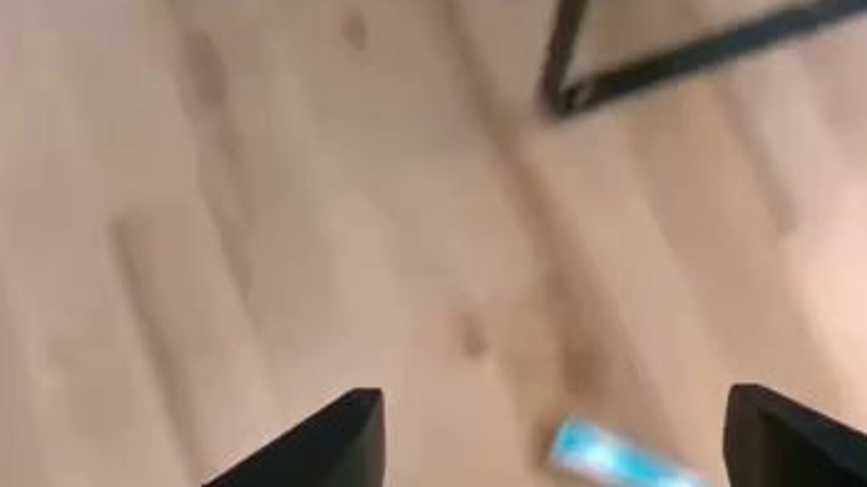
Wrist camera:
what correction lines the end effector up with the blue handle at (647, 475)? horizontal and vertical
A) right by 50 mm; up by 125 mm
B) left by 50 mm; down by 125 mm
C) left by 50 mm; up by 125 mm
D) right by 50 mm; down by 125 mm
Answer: D)
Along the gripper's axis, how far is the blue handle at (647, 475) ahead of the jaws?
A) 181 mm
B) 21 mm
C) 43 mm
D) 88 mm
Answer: A)
